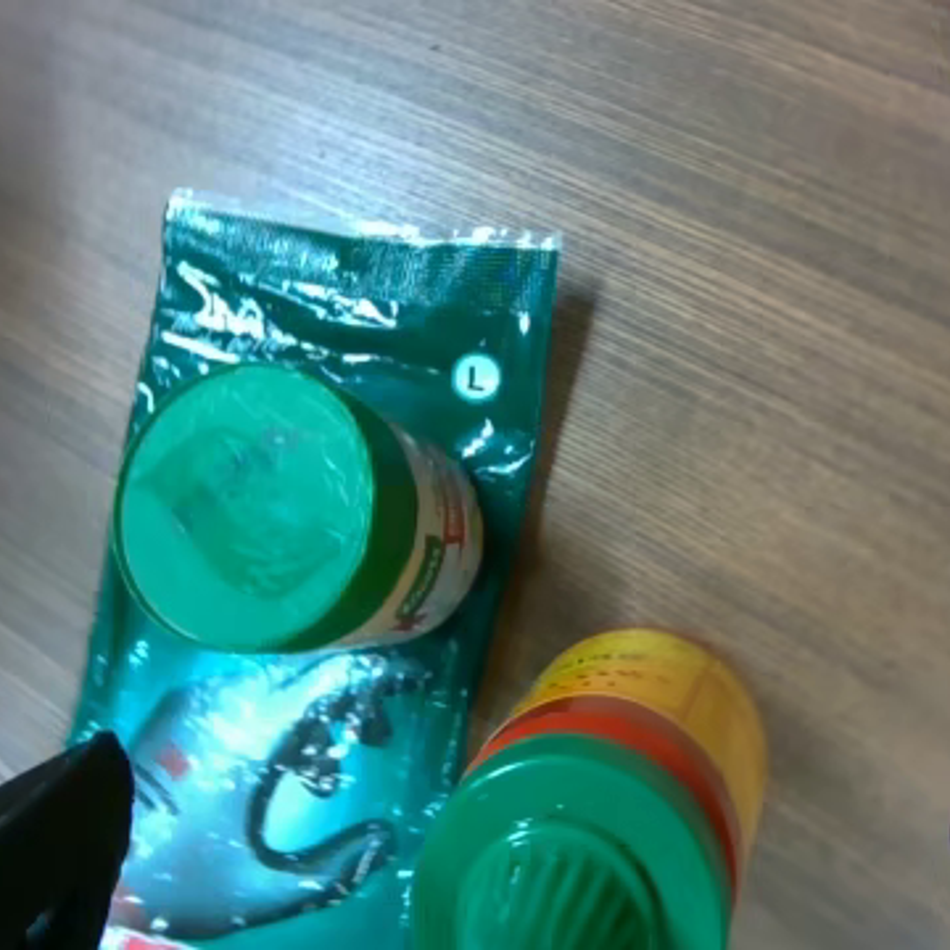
Suppose the image were accidentally flipped left-to-right. On which side of centre would the bottle @ (296, 515) then be, left or right?

right

Would shifting the gripper slightly rightward, as seen by the camera, bring it nearer to the packet @ (296, 750)?

no

With a gradient filter shading the lower part of the frame, which of the bottle @ (296, 515) or the packet @ (296, 750) receives heavier shading?

the packet

